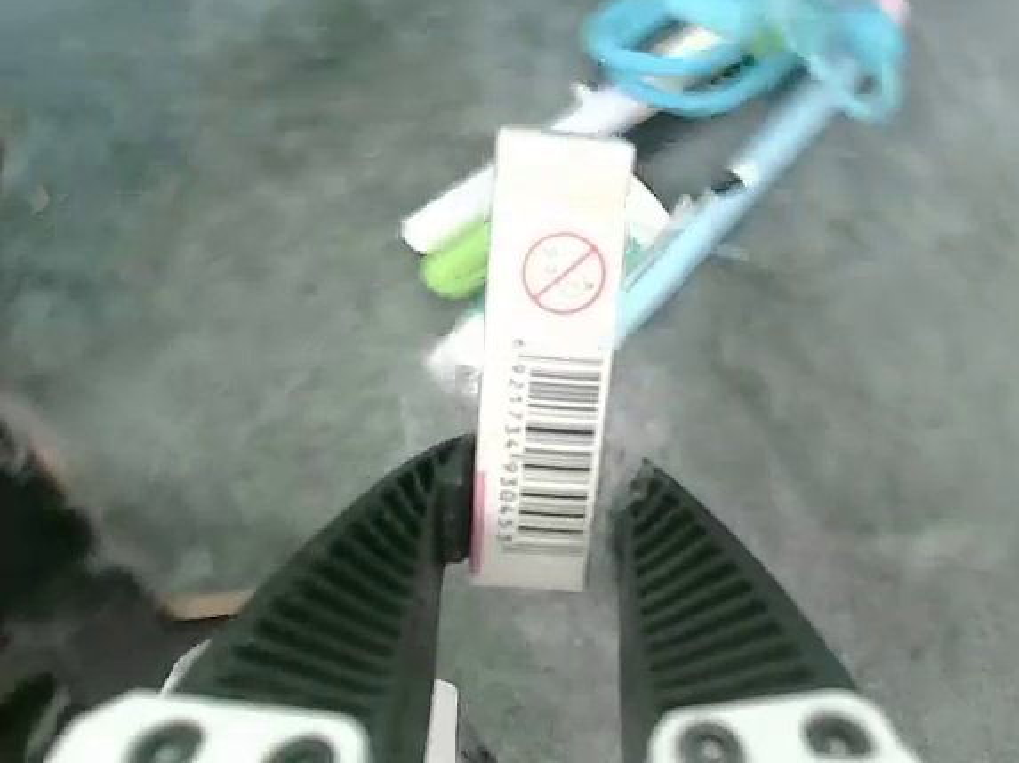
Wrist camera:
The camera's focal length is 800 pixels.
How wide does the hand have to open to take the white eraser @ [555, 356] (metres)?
0.017 metres
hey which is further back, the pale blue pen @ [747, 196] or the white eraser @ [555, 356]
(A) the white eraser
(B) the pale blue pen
(B)
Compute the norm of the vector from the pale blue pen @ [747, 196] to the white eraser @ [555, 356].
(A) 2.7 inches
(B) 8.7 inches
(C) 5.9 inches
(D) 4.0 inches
(C)
